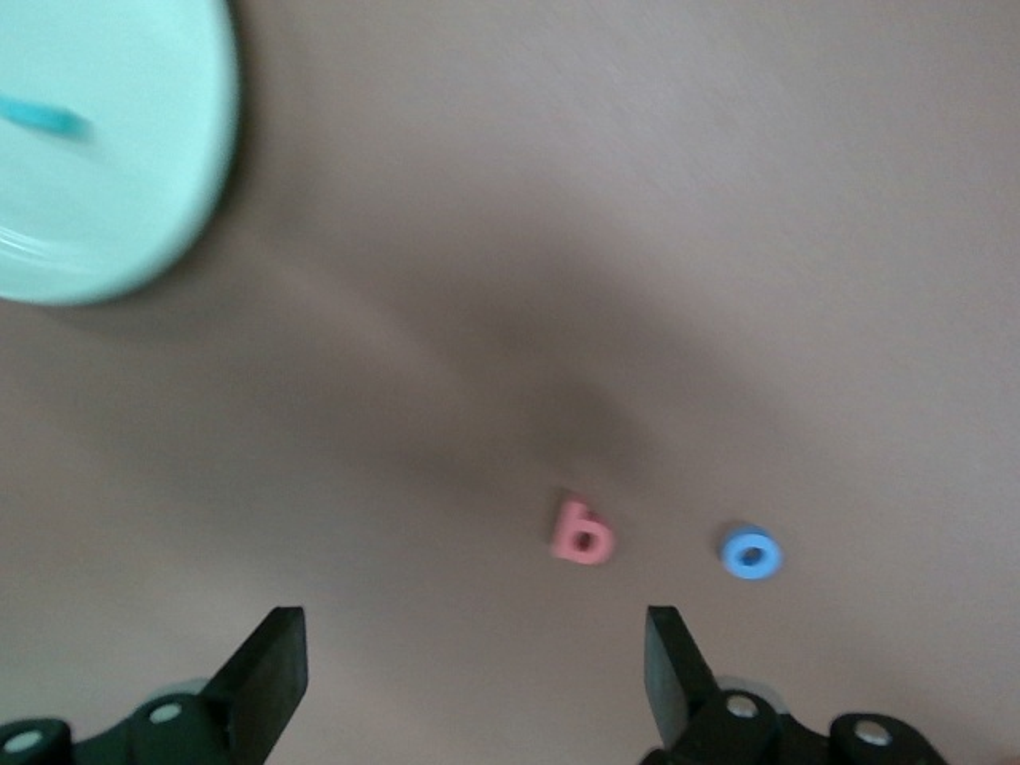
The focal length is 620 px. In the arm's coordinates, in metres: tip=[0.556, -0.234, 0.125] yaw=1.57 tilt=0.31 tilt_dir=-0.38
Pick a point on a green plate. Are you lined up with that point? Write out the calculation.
Green plate: at (118, 88)
Going straight down, the gripper lands at: (525, 419)
Error right in the picture ≈ -0.165 m
Error up in the picture ≈ 0.144 m
Picture right, in the arm's axes = (cos(yaw), sin(yaw)) = (cos(1.57), sin(1.57)) = (0.001, 1.000)
Picture up, in the arm's axes = (-sin(yaw), cos(yaw)) = (-1.000, 0.001)
Move = error right × picture right + error up × picture up = -0.165 × (0.001, 1.000) + 0.144 × (-1.000, 0.001) = (-0.144, -0.165) m
New position = tip + move = (0.556, -0.234) + (-0.144, -0.165) = (0.412, -0.399) m
Length of the move = √((-0.144)² + (-0.165)²) = 0.219 m
Lined up (within 0.02 m)? 0.219 ≥ 0.02, so no
